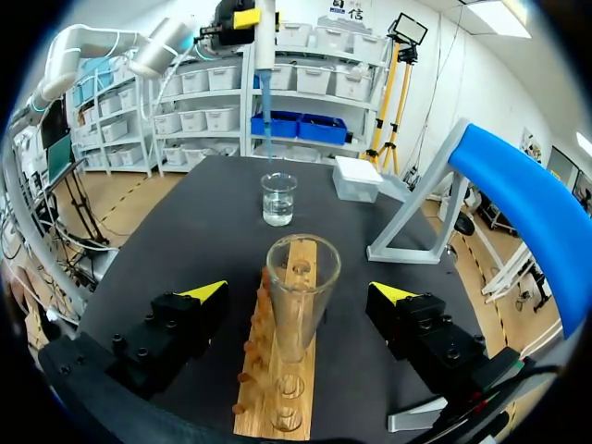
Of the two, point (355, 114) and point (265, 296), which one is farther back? point (355, 114)
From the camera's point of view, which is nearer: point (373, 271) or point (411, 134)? point (373, 271)
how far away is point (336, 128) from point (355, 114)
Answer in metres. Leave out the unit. 0.69
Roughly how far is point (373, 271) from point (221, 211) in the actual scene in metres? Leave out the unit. 0.32
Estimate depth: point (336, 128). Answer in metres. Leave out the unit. 1.50
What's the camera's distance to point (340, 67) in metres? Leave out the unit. 1.20
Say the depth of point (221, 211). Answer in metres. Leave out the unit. 0.39
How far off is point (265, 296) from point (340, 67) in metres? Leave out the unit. 1.65
